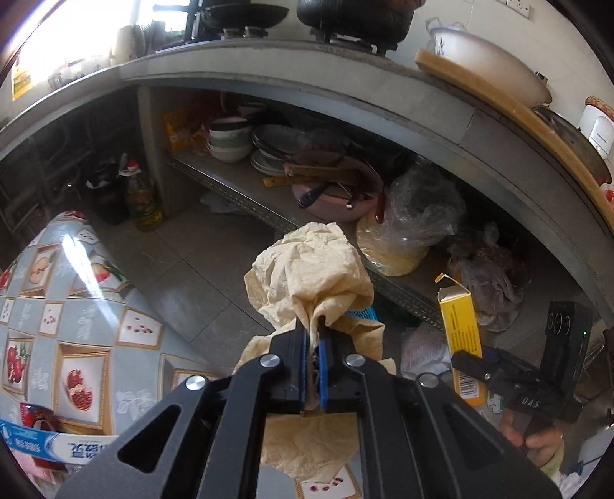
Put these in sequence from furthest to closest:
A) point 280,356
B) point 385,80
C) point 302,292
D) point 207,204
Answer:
point 207,204 > point 385,80 > point 302,292 > point 280,356

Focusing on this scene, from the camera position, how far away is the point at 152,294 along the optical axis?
763 millimetres

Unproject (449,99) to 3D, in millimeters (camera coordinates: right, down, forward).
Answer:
(164, -183, 189)

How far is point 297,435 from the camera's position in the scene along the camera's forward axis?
3.58 inches

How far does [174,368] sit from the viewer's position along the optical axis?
0.225 metres

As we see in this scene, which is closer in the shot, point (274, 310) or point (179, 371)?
point (274, 310)

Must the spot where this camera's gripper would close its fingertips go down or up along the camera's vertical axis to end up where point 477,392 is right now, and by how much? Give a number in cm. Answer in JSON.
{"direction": "down", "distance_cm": 7.8}

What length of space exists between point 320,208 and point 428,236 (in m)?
0.261

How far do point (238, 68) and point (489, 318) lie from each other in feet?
2.539

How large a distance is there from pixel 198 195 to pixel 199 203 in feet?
0.139

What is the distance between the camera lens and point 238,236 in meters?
1.018

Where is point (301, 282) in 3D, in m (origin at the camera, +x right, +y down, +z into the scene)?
(-0.003, 0.011, 0.114)

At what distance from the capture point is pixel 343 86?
0.249 m

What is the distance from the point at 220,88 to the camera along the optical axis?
39.8cm

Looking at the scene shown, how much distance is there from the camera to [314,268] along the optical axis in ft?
0.403

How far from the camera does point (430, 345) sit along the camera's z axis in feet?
2.163

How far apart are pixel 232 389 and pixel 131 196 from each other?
1072 mm

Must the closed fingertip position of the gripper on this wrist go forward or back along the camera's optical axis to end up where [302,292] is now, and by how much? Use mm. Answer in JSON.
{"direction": "back", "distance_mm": 22}

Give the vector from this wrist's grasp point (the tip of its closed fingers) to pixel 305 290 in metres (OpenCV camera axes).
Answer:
(0.000, -0.020, -0.022)

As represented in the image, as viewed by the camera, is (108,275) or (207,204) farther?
(207,204)

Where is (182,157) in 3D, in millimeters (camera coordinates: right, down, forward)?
(-462, -376, 736)

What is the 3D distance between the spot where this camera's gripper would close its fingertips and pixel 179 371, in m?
0.202

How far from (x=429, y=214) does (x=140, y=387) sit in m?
0.548

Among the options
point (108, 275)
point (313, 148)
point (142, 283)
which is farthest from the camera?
point (142, 283)

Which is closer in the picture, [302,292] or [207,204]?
[302,292]

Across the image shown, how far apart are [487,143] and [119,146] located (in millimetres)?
1528

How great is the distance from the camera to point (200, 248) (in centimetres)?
94.2
